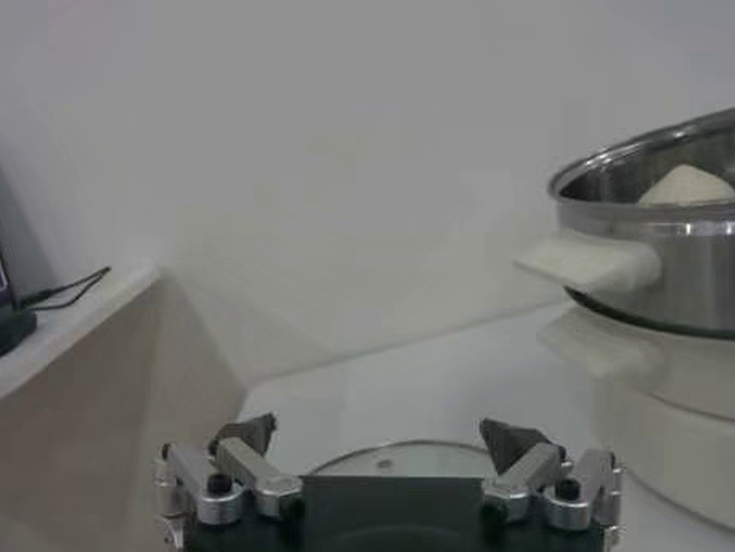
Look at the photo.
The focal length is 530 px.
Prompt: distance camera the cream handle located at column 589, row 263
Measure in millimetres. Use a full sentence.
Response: In camera coordinates, the cream handle located at column 589, row 263 has a depth of 307mm.

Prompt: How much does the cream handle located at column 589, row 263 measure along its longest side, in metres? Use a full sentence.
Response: The longest side of the cream handle located at column 589, row 263 is approximately 0.083m.

